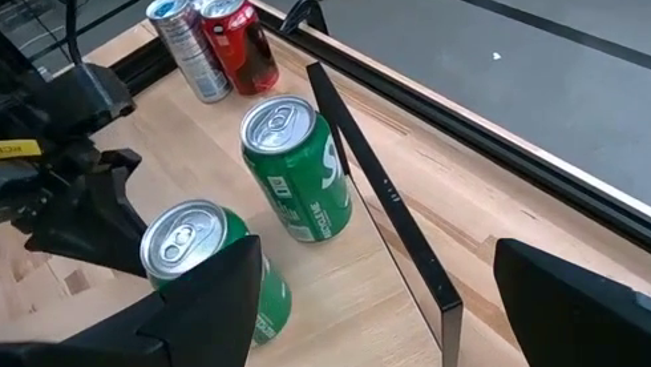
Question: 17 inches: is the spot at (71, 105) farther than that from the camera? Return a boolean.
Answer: False

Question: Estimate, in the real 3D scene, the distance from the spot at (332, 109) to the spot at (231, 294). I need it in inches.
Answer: Around 8.4 inches, point to point.

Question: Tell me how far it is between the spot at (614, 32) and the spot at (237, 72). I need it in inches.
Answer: Straight line: 71.4 inches.

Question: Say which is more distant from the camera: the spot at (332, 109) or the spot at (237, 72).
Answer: My answer is the spot at (237, 72).

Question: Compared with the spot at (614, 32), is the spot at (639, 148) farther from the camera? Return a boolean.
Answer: False

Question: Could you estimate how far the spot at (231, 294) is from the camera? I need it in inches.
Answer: Close to 3.2 inches.

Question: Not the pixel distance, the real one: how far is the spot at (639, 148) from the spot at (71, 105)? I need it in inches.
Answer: 63.9 inches or so.

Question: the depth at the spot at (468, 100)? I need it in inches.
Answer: Roughly 65.3 inches.

